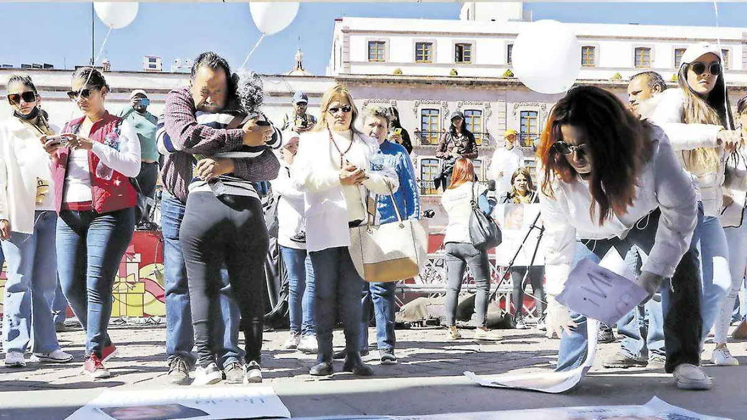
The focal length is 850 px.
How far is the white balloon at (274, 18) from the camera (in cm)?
462.1
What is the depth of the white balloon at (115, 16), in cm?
466.0
